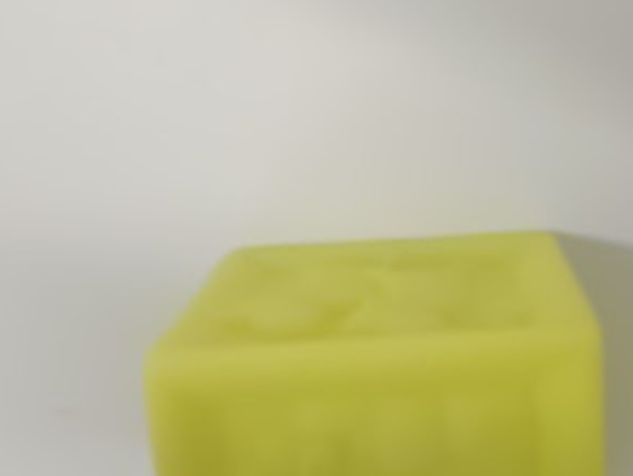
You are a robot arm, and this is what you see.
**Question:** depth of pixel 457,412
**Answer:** 0.130 meters.

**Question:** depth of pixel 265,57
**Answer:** 0.175 meters.

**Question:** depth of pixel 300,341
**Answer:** 0.136 meters.

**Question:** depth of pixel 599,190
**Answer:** 0.172 meters.

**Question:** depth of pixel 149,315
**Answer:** 0.186 meters.

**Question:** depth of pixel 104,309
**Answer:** 0.187 meters.

